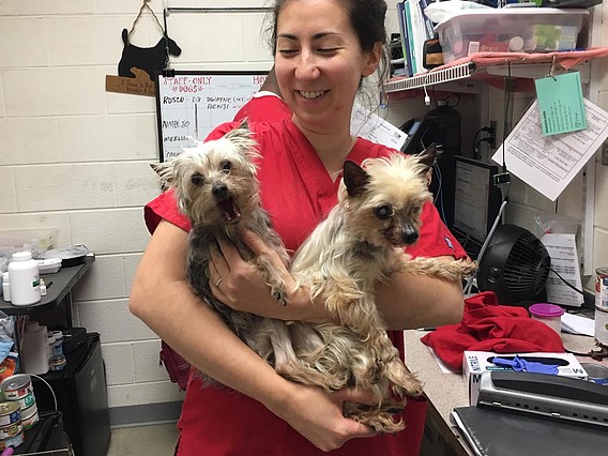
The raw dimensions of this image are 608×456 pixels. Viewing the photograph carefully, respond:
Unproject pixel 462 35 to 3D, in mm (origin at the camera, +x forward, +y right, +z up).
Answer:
(2086, 625, 755)

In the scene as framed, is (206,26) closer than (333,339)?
No

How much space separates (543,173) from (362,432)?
4.68 ft

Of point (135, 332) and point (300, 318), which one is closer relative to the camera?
point (300, 318)

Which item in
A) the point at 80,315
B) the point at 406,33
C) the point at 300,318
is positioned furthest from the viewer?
the point at 80,315

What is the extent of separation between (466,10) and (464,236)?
112cm

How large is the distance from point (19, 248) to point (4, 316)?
769mm

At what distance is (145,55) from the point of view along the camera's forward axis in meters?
3.00

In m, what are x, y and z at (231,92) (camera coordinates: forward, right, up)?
(3.08, -0.42, 0.78)

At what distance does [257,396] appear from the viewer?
106 centimetres

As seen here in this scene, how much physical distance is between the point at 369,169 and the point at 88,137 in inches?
93.1

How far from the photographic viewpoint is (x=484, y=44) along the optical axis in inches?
81.1

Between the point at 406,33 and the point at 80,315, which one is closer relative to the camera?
the point at 406,33

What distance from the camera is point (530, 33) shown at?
203cm

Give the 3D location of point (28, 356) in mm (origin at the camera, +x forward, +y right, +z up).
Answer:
(2667, -1346, -629)

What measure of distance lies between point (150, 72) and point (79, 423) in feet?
6.23

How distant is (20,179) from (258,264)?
2501 mm

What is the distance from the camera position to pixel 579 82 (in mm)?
1955

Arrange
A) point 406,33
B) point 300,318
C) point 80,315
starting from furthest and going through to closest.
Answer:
point 80,315 > point 406,33 > point 300,318

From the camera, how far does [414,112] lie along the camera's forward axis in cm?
322

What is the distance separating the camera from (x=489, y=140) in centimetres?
290

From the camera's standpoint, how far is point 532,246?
2180 millimetres

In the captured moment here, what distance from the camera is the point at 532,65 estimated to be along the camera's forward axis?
2017 mm
